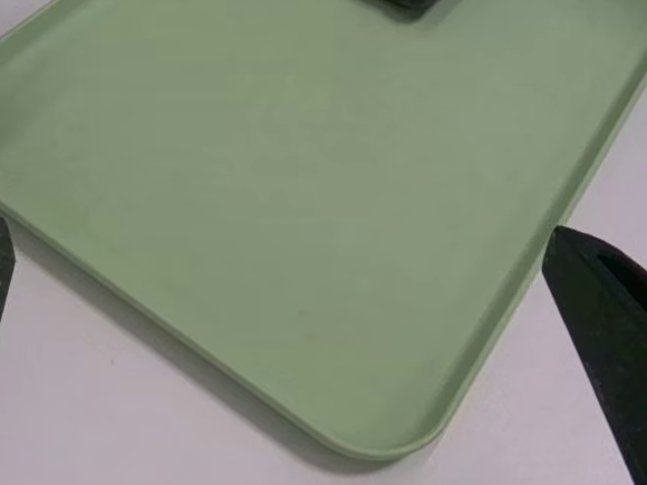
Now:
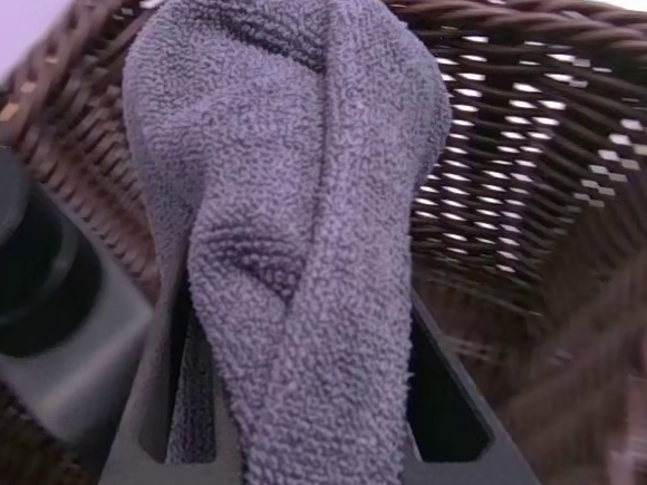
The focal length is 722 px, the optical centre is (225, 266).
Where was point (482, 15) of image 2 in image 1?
out of view
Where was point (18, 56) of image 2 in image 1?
out of view
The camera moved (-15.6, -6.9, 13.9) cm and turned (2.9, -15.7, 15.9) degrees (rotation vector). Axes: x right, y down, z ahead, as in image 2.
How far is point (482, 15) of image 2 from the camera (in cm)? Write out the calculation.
Match in image 1: out of view, so can't triangulate
Depth ≈ 18.5 cm
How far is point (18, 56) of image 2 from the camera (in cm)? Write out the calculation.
Match in image 1: out of view, so can't triangulate
Depth ≈ 22.3 cm
